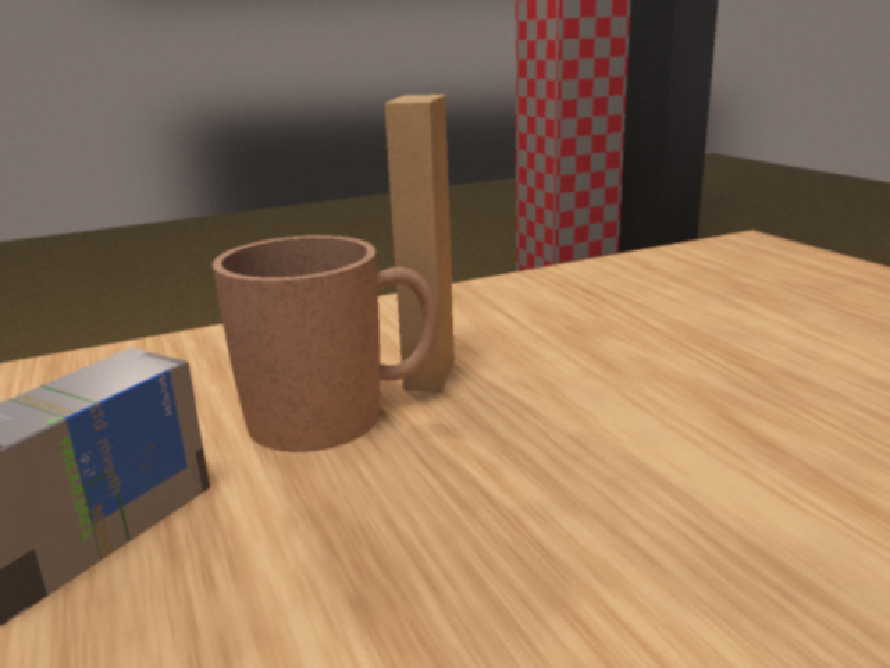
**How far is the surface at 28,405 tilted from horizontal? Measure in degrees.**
0°

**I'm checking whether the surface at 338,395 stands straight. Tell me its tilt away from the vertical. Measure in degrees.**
4°

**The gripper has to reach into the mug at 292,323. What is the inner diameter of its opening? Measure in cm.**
8.3 cm

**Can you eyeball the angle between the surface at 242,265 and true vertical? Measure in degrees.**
0°

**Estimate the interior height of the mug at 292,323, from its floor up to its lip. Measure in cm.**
10.2 cm

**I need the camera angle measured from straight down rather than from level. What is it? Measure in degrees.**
68°

